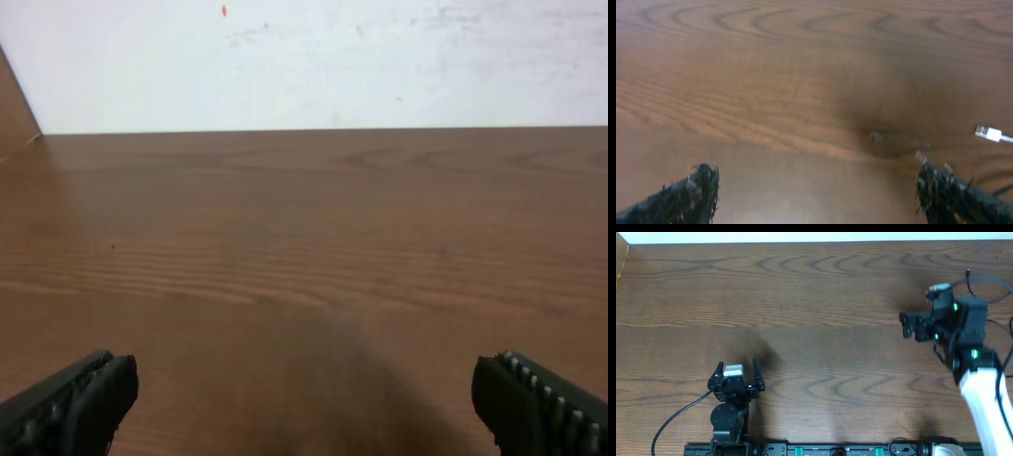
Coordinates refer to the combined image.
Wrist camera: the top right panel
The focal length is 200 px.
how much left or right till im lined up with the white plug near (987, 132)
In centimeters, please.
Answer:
Right by 24.0 cm.
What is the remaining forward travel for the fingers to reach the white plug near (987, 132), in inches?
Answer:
Approximately 6.6 in.
